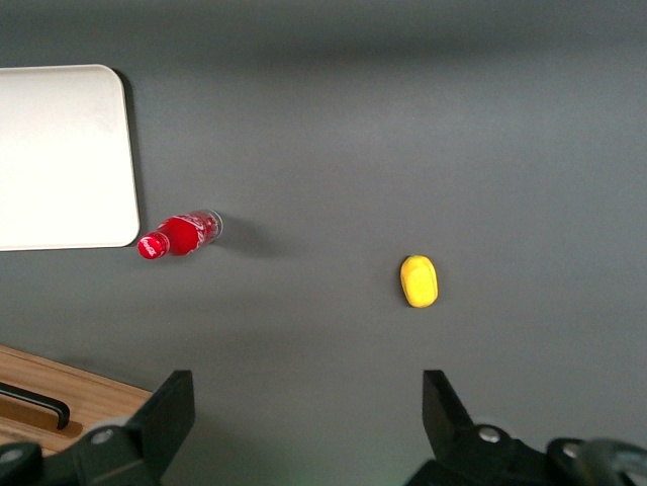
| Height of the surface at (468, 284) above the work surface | 0.000 metres |
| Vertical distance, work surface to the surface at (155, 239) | 0.174 metres |
